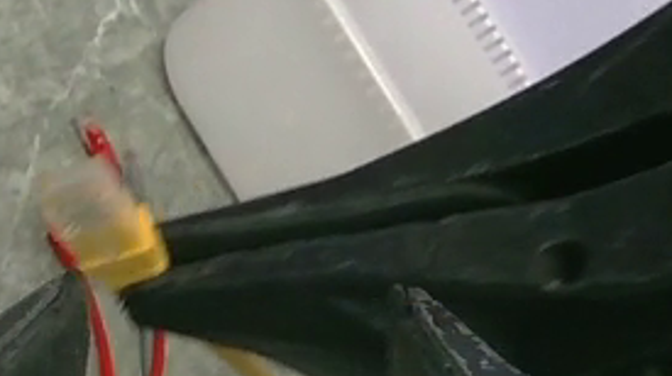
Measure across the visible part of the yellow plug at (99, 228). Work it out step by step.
Physical size ≈ 1.3 cm
Edge pixels: (71, 249), (136, 201)
Size in pixels = √((136 - 71)² + (249 - 201)²) = 81 px
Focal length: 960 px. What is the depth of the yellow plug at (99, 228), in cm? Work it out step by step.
Depth = focal length · physical size / size in pixels = 960 · 1.3 / 81 = 15.4 cm
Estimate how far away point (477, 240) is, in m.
0.162
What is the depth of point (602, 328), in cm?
16.0
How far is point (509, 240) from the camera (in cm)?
16.0
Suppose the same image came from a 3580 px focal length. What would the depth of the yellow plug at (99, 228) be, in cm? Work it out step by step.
Depth = focal length · physical size / size in pixels = 3580 · 1.3 / 81 = 57.5 cm
